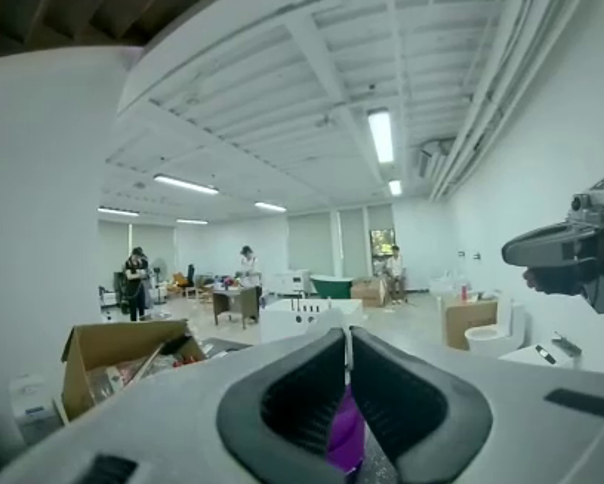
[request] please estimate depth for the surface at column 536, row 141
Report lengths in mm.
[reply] It's about 1162 mm away.
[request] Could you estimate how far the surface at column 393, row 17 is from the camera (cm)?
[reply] Roughly 82.9 cm from the viewpoint.
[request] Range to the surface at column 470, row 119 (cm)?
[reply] I'd say 150.2 cm.
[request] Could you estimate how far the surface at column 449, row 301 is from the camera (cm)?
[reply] The surface at column 449, row 301 sits about 242.1 cm away.
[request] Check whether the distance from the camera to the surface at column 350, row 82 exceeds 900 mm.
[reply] Yes
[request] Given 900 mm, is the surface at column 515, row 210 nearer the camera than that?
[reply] No
